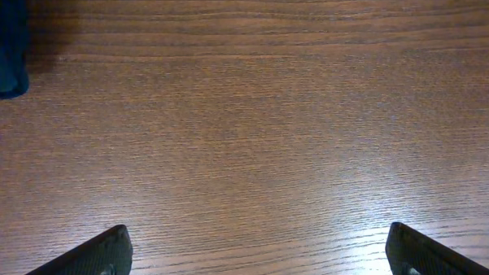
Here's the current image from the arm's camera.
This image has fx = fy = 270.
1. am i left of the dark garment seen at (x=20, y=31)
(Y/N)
N.
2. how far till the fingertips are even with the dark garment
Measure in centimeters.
8.5 cm.
